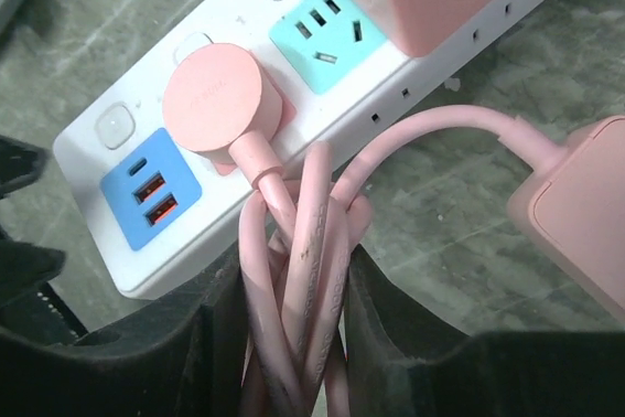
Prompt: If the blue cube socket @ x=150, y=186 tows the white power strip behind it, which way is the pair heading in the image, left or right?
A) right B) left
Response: B)

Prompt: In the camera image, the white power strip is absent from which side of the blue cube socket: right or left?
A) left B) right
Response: A)

